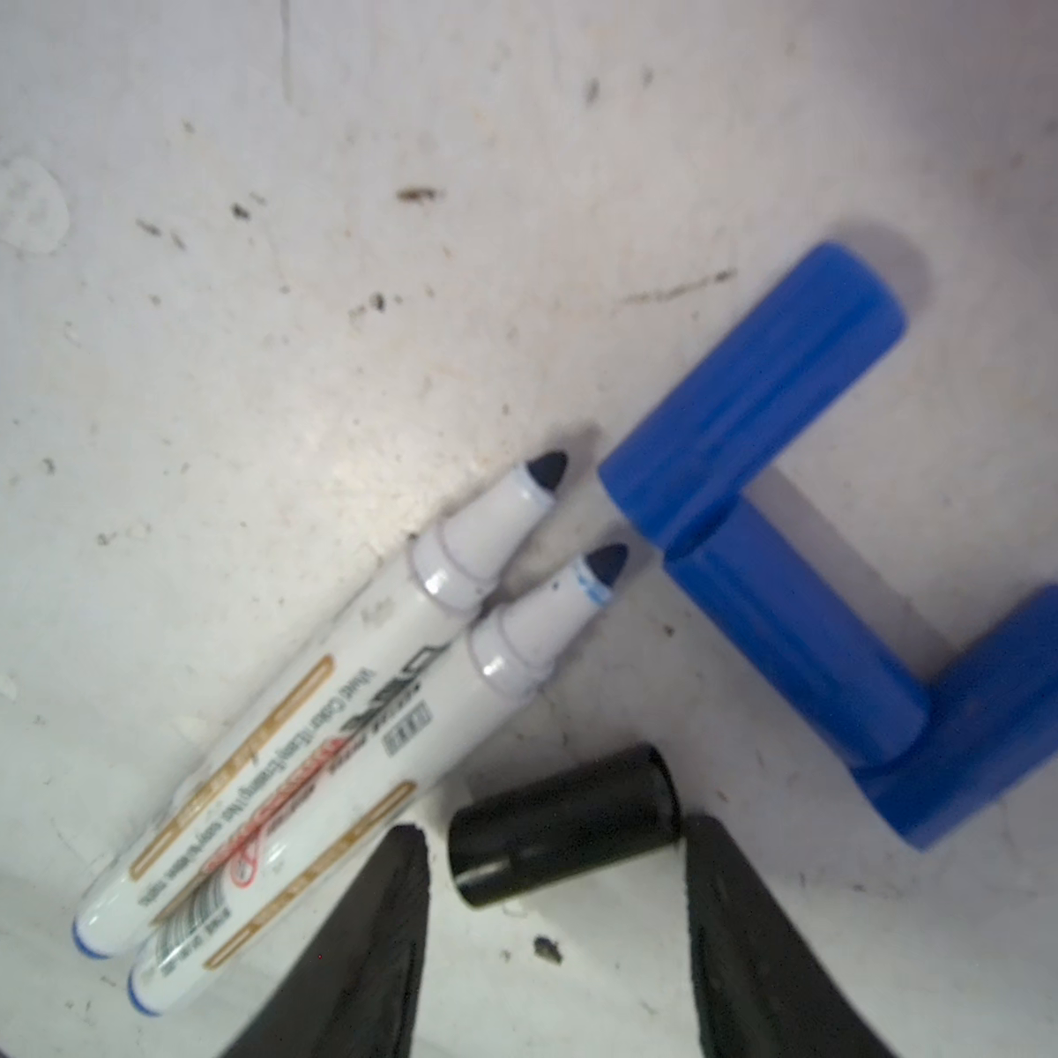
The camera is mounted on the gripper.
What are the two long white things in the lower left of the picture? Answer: They are uncapped markers with dark tips.
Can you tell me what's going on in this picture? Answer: Two uncapped white markers, three blue caps and a black cap lie on a scuffed pale surface, with the black cap between two dark gripper fingers.
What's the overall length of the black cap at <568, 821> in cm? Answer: 3.7 centimeters.
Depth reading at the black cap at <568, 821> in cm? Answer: 9.0 centimeters.
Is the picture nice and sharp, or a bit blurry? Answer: It is a bit soft and blurry, so the small print is hard to read.
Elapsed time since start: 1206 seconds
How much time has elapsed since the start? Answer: 1206 seconds have elapsed since the start.
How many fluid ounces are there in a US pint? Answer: There are 16 US fluid ounces in a US pint.
